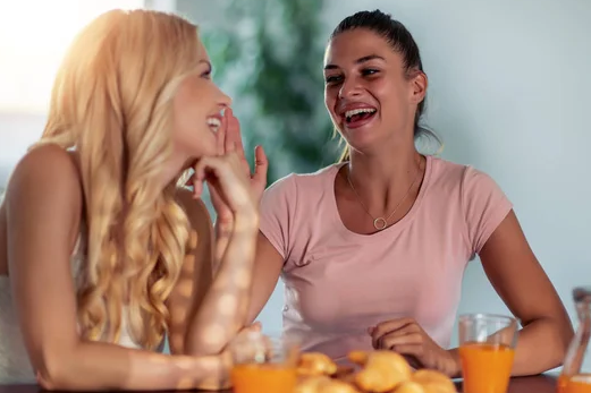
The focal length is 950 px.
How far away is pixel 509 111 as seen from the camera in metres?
3.62

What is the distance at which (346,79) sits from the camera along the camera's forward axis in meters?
2.13

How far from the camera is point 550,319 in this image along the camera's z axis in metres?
1.85

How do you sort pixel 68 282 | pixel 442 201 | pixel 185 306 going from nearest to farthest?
pixel 68 282 → pixel 185 306 → pixel 442 201

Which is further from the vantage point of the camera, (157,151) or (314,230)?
(314,230)

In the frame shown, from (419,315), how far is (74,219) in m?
0.85

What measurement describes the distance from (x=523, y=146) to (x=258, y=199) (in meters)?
1.91

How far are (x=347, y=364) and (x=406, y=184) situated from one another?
0.80 metres

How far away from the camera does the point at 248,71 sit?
3605 millimetres

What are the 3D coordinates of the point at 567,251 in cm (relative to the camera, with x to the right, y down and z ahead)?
(101, 21, 355)

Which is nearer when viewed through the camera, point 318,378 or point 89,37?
point 318,378

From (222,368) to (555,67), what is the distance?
2562mm

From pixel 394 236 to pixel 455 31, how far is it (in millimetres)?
1835

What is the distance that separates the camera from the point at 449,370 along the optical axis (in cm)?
160

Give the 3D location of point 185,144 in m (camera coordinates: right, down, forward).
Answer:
(-0.19, -0.09, 1.63)

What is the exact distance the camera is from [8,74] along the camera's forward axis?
352cm

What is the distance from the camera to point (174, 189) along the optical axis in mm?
1775

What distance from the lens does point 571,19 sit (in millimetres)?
3552

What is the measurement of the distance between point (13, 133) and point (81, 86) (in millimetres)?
2067

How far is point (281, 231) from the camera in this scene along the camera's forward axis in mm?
2117

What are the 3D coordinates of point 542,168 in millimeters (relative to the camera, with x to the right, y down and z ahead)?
(931, -107, 3587)

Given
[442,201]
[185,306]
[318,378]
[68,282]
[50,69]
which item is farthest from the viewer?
[50,69]
